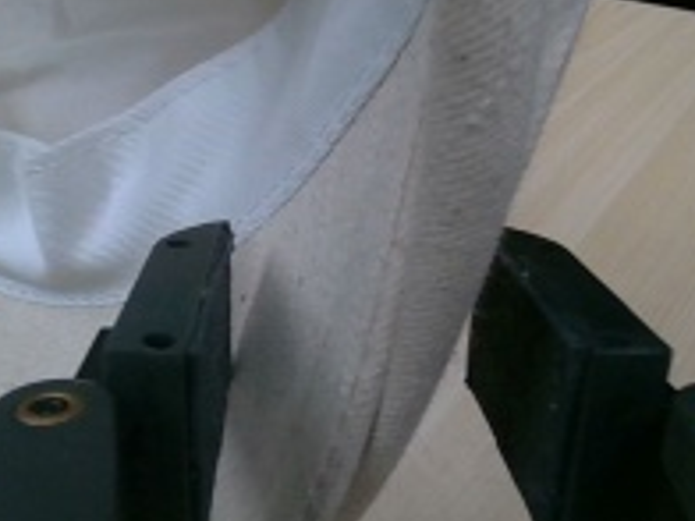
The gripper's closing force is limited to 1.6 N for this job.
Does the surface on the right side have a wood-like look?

Yes, pale wood grain

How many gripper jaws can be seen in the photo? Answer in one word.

Two

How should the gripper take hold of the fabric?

Pinch a fold gently, without tugging

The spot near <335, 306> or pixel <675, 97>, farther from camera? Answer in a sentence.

Of the spot near <335, 306> and pixel <675, 97>, the one with the larger depth is pixel <675, 97>.

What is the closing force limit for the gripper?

1.6 N

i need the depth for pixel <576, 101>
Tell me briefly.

The image puts pixel <576, 101> at a depth of 0.361 metres.

